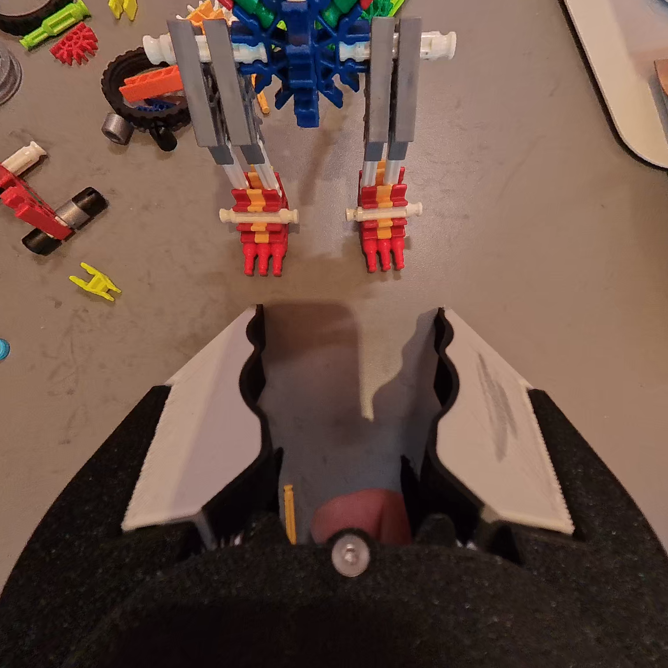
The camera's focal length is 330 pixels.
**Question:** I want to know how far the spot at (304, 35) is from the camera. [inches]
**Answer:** 3.5 in

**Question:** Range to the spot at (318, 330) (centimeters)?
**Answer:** 15.1 cm

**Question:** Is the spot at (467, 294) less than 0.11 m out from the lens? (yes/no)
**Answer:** no

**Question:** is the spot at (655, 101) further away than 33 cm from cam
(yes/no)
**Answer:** no

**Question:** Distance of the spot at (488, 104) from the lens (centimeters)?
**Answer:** 17.0 cm

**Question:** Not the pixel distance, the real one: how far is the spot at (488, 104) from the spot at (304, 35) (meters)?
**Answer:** 0.125 m

